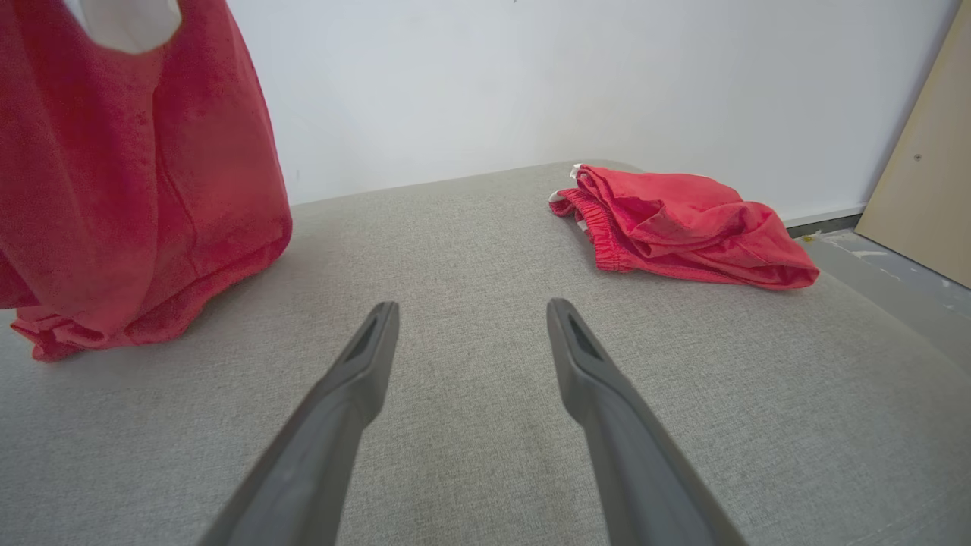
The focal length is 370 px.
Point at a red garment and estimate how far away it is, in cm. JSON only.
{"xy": [672, 224], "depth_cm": 23.6}
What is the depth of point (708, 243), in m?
0.256
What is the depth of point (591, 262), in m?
0.294
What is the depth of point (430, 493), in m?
0.174
